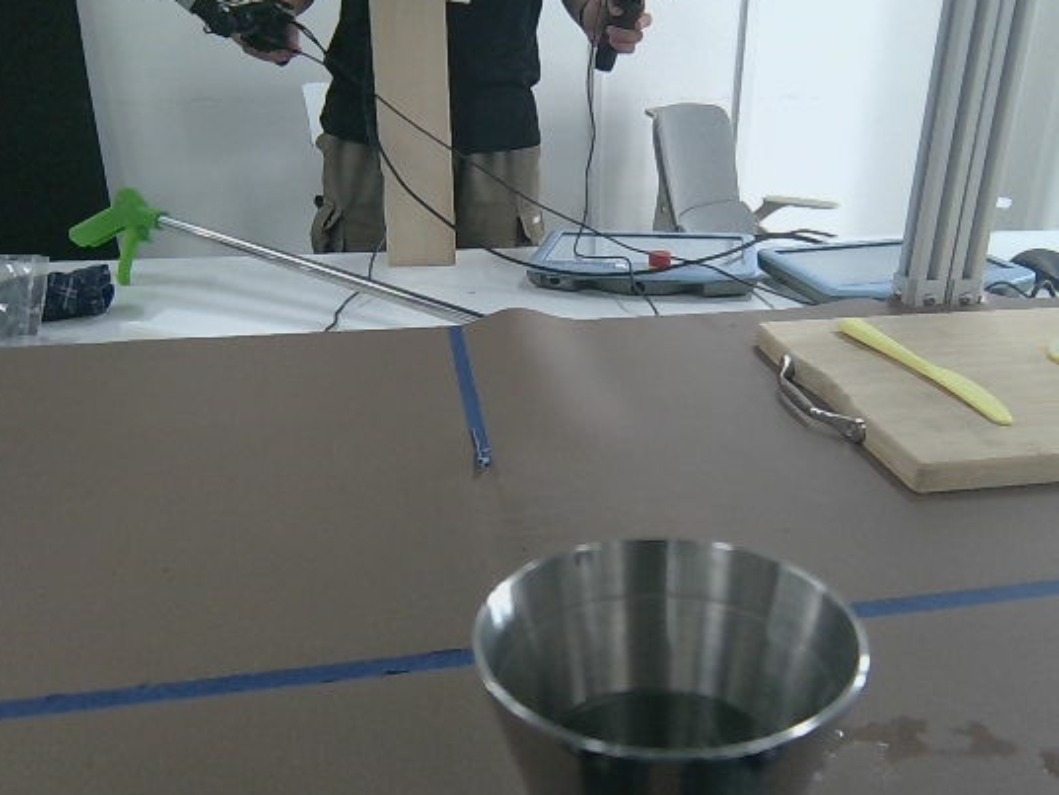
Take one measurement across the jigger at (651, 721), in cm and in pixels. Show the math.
True span: about 6.3 cm
Endpoints: (499, 721), (835, 721)
Span in pixels = 835 - 499 = 336 px
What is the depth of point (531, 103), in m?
1.615
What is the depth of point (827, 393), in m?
0.562
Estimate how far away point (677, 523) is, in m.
0.438
